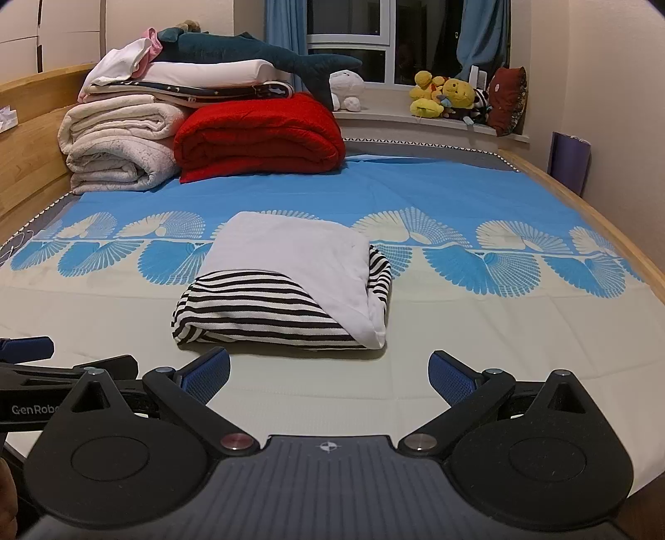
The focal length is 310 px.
### What's the length of the vector from the spot at (x=350, y=132) to the spot at (x=380, y=123)?
A) 15.0 cm
B) 6.8 cm
A)

### distance from camera to the spot at (x=380, y=123)?
A) 263.9 cm
B) 133.0 cm
C) 67.0 cm
B)

### Say the depth of the spot at (x=417, y=249).
A) 60.6 cm
B) 32.6 cm
C) 112.5 cm
A)

### Which is nearer to the camera, would you say: the spot at (x=196, y=234) or the spot at (x=572, y=308)?
A) the spot at (x=572, y=308)
B) the spot at (x=196, y=234)
A)

